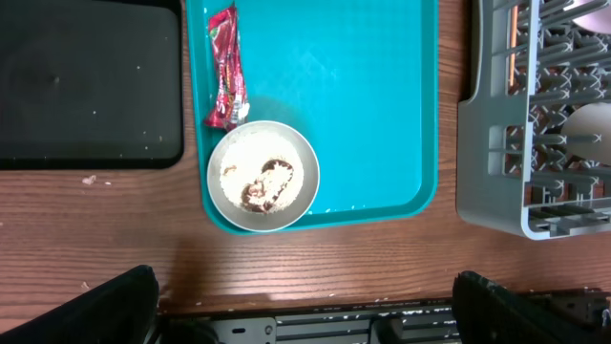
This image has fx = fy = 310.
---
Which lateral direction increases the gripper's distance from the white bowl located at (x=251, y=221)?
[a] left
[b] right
b
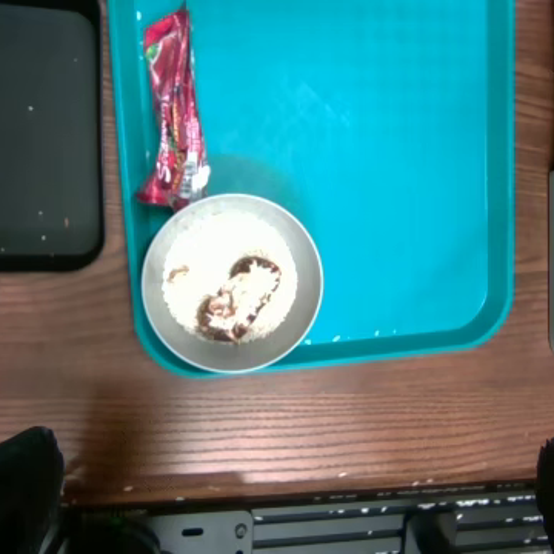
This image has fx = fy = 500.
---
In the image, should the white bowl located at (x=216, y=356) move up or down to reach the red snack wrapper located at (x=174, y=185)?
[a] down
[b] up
b
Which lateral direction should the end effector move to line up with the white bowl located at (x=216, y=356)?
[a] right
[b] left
b
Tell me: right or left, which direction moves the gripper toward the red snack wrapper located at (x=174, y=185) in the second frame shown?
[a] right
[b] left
b
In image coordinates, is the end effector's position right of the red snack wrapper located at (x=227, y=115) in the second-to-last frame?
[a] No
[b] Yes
b
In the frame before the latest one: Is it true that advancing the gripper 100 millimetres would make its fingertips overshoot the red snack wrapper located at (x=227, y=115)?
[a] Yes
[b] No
b
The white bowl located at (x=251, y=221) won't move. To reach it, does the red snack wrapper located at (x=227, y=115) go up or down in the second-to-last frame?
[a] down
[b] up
a
